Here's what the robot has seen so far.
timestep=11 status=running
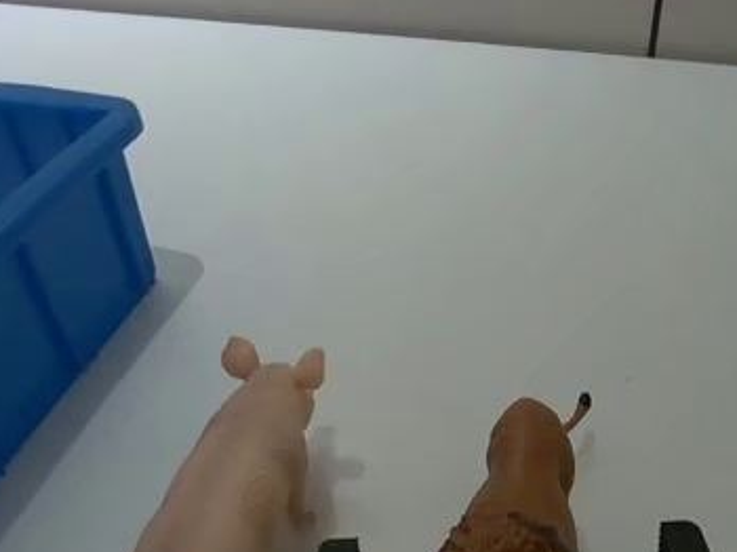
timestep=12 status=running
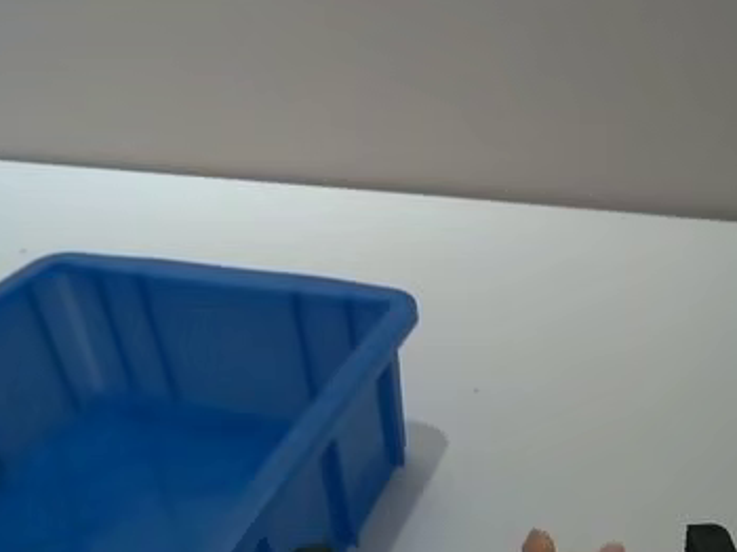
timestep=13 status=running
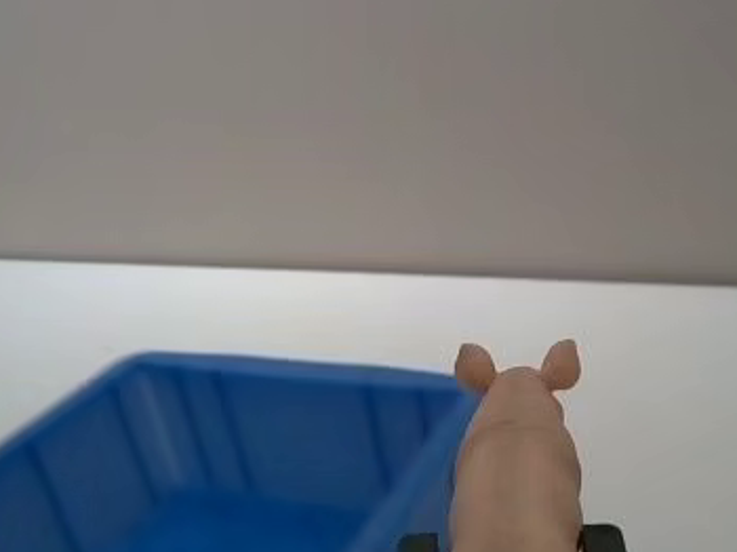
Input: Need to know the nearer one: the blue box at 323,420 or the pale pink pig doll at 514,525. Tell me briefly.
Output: The pale pink pig doll, I think.
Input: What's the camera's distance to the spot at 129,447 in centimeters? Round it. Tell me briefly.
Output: Estimated at 39cm.
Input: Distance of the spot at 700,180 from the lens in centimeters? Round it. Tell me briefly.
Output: The spot at 700,180 sits about 50cm away.
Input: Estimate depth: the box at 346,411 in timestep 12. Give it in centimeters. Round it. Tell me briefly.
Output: That's 27cm.
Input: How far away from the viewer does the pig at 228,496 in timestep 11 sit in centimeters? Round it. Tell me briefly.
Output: Maybe 20cm.
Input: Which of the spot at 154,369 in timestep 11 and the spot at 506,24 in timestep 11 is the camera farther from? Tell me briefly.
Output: That's the spot at 506,24 in timestep 11.
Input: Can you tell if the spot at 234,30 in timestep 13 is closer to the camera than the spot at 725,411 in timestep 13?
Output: No.
